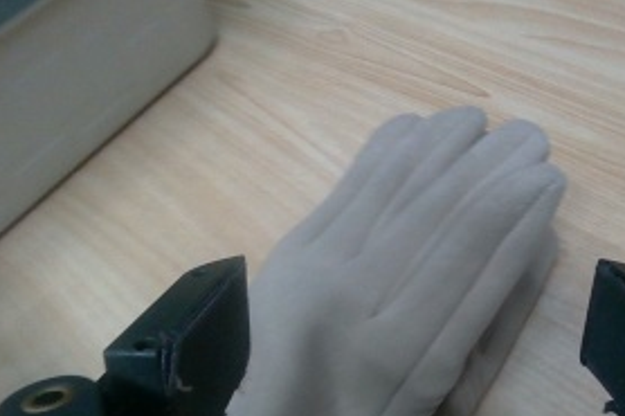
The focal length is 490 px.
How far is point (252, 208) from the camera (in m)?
0.22
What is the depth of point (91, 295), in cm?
21.5
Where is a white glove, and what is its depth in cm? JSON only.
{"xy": [383, 284], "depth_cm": 15.7}
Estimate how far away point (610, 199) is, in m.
0.19
